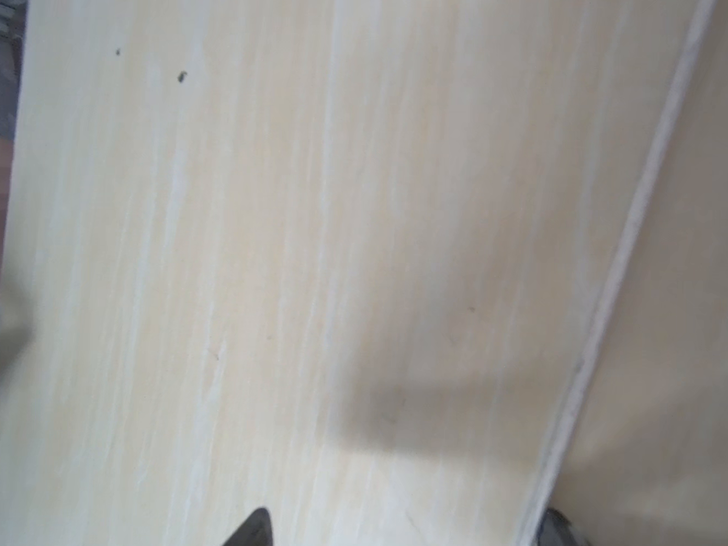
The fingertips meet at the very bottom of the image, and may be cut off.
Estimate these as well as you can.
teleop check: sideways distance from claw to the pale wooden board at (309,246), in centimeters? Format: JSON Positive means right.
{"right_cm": -3.2}
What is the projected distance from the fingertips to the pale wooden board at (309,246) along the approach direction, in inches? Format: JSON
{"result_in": 2.3}
